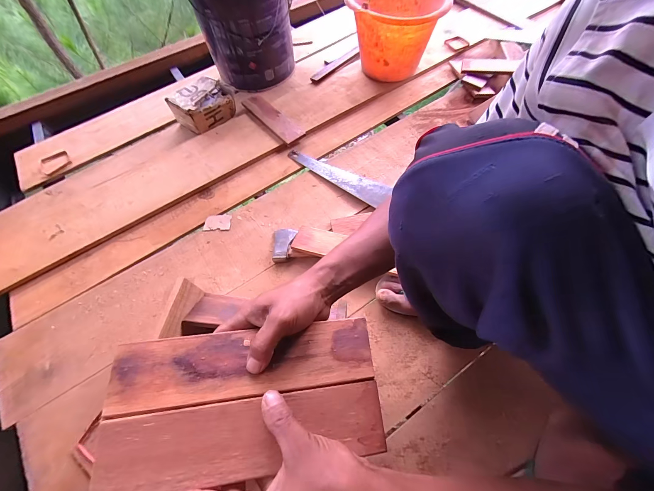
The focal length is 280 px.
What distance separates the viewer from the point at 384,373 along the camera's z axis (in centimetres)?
50.9

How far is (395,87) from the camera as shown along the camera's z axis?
0.869 meters

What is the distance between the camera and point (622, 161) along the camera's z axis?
174 millimetres

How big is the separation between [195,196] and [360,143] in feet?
1.546

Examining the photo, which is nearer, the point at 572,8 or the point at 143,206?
the point at 572,8

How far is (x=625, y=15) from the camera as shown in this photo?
162 mm

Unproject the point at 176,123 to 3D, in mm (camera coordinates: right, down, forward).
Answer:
(-456, -371, 835)

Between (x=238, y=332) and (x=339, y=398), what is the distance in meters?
0.126

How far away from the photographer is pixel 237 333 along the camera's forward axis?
0.975 ft

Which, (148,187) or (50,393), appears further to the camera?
(148,187)

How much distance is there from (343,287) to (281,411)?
145 mm

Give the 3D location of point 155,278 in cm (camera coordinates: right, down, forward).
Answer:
(-38.4, 7.3, 61.8)

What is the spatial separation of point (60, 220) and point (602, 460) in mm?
1093

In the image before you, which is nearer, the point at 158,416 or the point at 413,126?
the point at 158,416

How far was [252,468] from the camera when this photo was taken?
25.0 centimetres

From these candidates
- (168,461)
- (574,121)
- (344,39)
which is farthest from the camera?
(344,39)

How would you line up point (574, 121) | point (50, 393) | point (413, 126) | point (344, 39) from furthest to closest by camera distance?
point (344, 39) > point (413, 126) > point (50, 393) > point (574, 121)

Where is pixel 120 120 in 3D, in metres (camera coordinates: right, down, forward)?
(-0.627, -0.380, 0.839)

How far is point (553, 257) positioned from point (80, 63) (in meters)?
2.802

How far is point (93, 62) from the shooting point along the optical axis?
6.359ft

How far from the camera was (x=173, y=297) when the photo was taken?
0.451 metres

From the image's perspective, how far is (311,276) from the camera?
12.52 inches

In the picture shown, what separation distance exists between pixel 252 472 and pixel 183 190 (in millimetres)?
656
